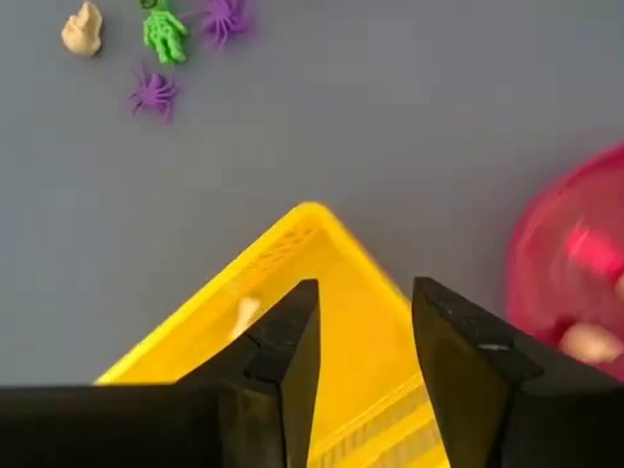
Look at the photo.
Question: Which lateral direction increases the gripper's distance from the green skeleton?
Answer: right

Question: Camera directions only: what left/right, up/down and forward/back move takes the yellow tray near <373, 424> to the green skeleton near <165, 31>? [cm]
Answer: 9.8 to the left / 18.7 up / 1.0 back

